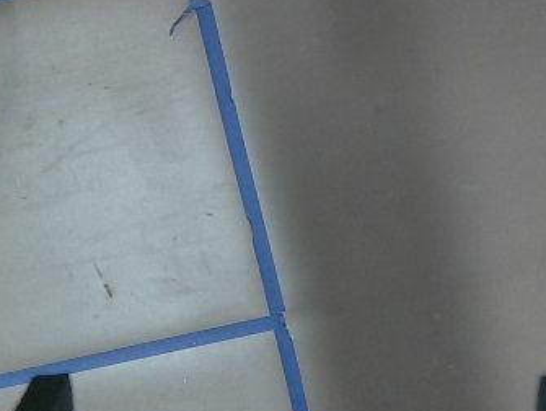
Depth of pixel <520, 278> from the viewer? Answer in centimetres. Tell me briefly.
The distance between the lens and pixel <520, 278> is 47.9 centimetres.
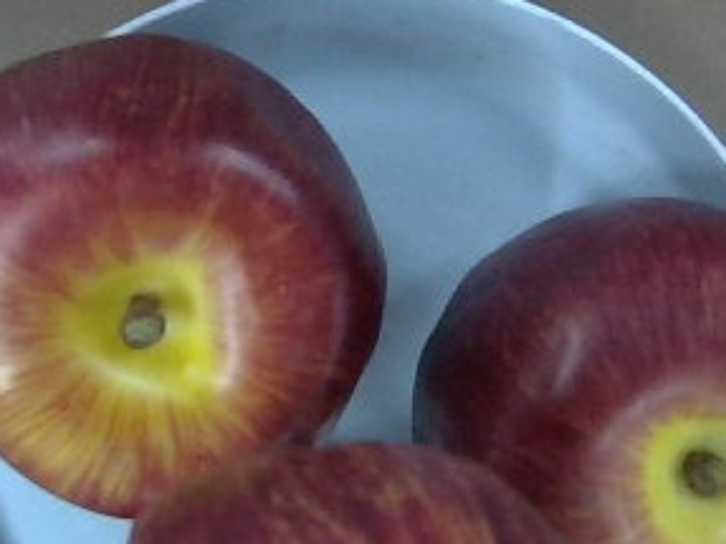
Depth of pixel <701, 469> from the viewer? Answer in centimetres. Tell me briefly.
The distance between the lens and pixel <701, 469> is 18.4 centimetres.
